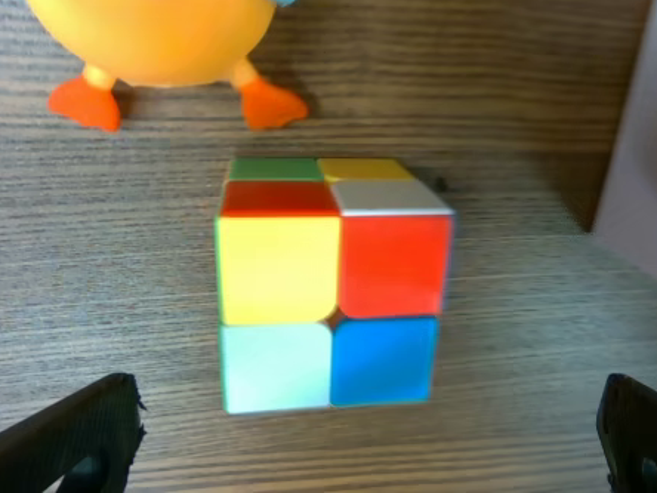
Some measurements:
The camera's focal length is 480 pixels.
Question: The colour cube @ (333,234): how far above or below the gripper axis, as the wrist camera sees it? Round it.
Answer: 3 centimeters up.

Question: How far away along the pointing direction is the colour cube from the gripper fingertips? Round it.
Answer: About 2 centimeters.

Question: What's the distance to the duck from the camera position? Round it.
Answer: About 9 centimeters.

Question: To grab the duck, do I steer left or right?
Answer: Left.

